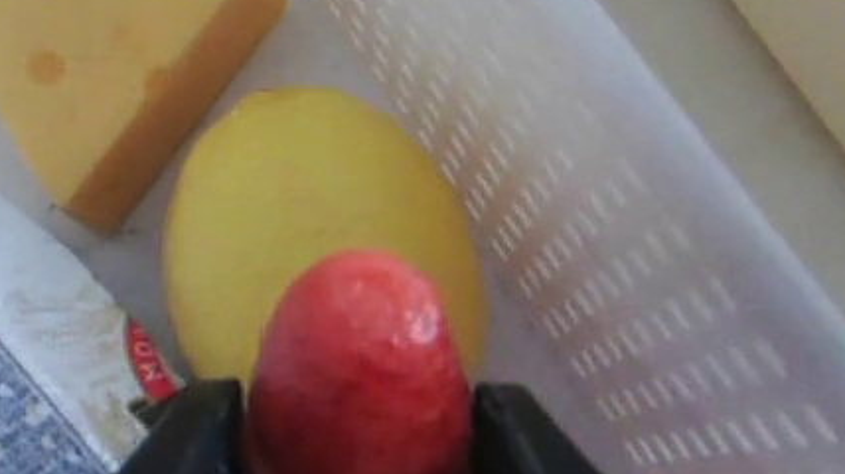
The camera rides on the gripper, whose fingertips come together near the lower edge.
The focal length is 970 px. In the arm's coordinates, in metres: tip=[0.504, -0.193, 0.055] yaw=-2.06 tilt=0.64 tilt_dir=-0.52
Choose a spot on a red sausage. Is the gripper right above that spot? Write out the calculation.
Red sausage: pixel (362, 455)
Going straight down, the gripper lands at: (367, 454)
Offset right in the picture: about -0.002 m
Offset up in the picture: about -0.001 m
Picture right, in the arm's axes = (cos(yaw), sin(yaw)) = (cos(-2.06), sin(-2.06)) = (-0.470, -0.883)
Picture up, in the arm's axes = (-sin(yaw), cos(yaw)) = (0.883, -0.470)
Move = offset right * picture right + offset up * picture up = -0.002 * (-0.470, -0.883) + (-0.001) * (0.883, -0.470) = (0.000, 0.002) m
Target = tip + move = (0.504, -0.193) + (0.000, 0.002) = (0.504, -0.191) m
Length of the move = sqrt(0.000^2 + 0.002^2) = 0.002 m
Lined up (within 0.02 m)? 0.002 < 0.02, so yes
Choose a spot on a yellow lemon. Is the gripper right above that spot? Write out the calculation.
Yellow lemon: pixel (318, 230)
Going straight down, the gripper lands at: (367, 454)
Offset right in the picture: about -0.007 m
Offset up in the picture: about 0.035 m
Picture right, in the arm's axes = (cos(yaw), sin(yaw)) = (cos(-2.06), sin(-2.06)) = (-0.470, -0.883)
Picture up, in the arm's axes = (-sin(yaw), cos(yaw)) = (0.883, -0.470)
Move = offset right * picture right + offset up * picture up = -0.007 * (-0.470, -0.883) + 0.035 * (0.883, -0.470) = (0.034, -0.010) m
Target = tip + move = (0.504, -0.193) + (0.034, -0.010) = (0.538, -0.203) m
Length of the move = sqrt(0.034^2 + (-0.010)^2) = 0.035 m
Lined up (within 0.02 m)? 0.035 >= 0.02, so no
